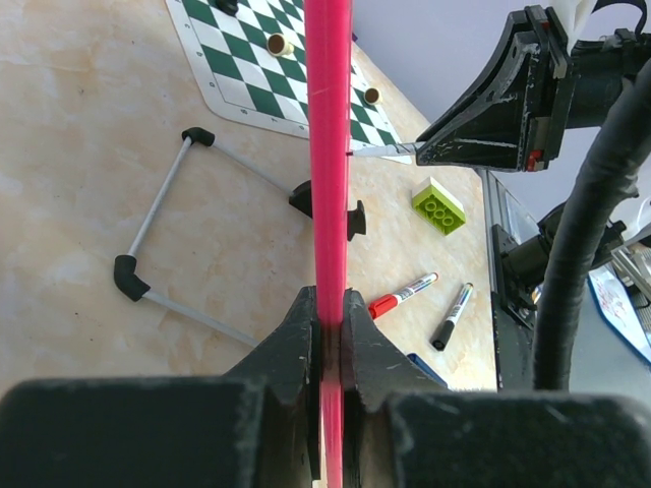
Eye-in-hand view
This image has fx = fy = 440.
### By how much should the gripper move forward to bring its tips level with the red cap @ (387, 302) (centimetres)? No need to be exact. Answer in JSON.
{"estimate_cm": 12}

### left or right for the red cap @ (387, 302)
Answer in JSON.
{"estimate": "right"}

